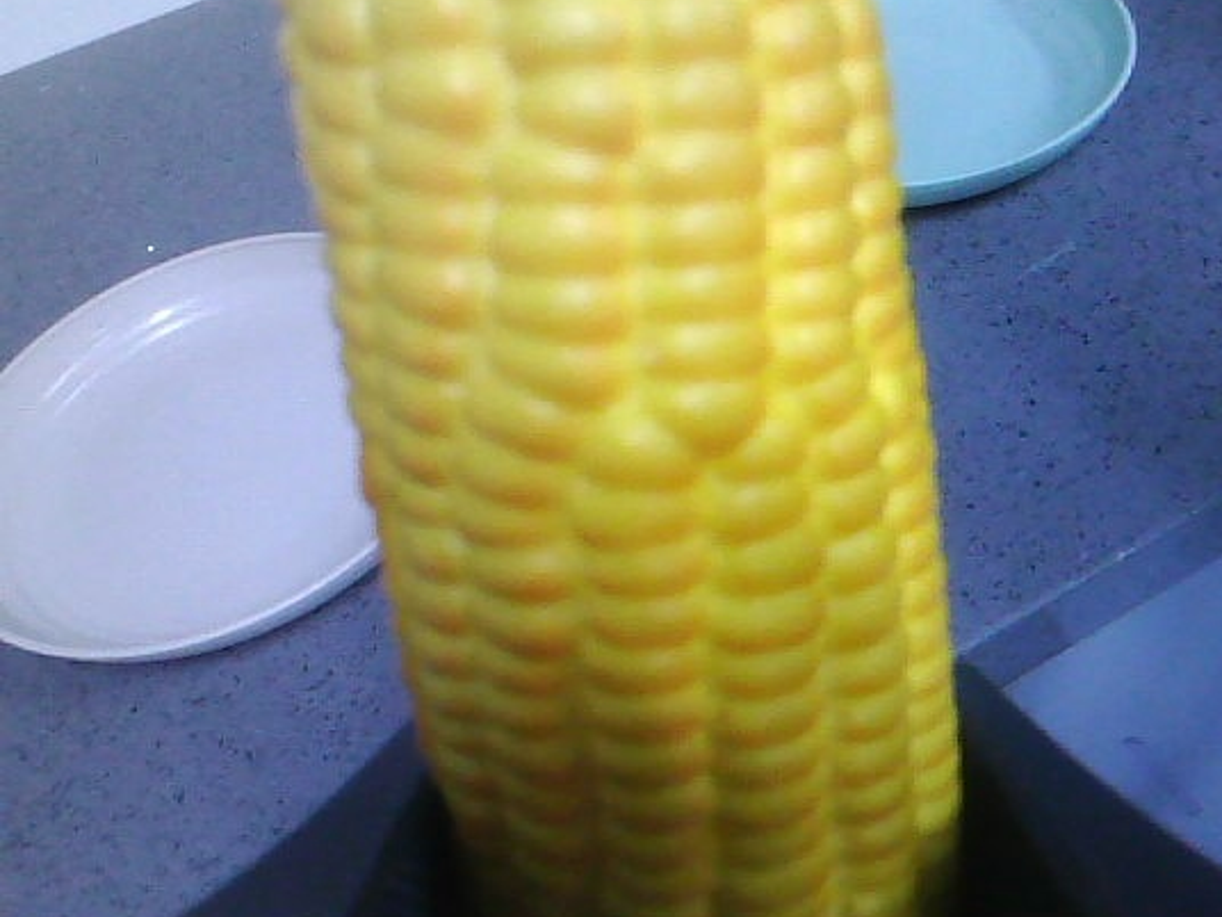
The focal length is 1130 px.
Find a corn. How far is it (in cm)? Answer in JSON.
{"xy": [605, 185], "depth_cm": 6.8}
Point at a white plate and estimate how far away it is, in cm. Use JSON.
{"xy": [185, 509], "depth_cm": 40.3}
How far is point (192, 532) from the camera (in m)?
0.40
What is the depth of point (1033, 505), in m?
0.36
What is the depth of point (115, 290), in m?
0.45
